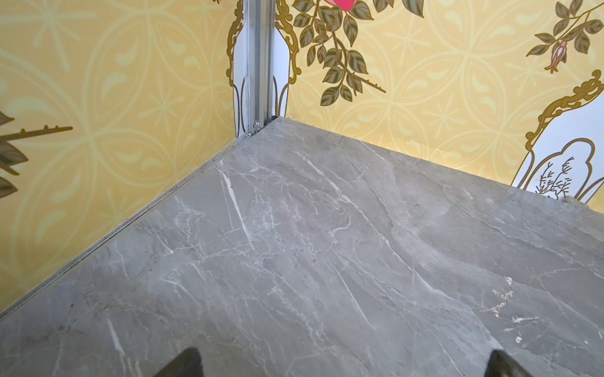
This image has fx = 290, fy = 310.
> What distance separates the point at column 374, row 85 from the camera?
0.481 m.
> Which is closer to the camera if you compare the point at column 335, row 324 and the point at column 583, row 249?
The point at column 335, row 324.
> What's farther from the viewpoint: the point at column 55, row 197 or the point at column 535, row 39?
The point at column 535, row 39.
> What is the distance between the camera and the point at column 105, row 366?
0.199 m.
> Depth reading at the point at column 209, row 243?
0.289 m.
> How distant is the point at column 55, row 197 from the point at column 374, row 85?
0.425 m.
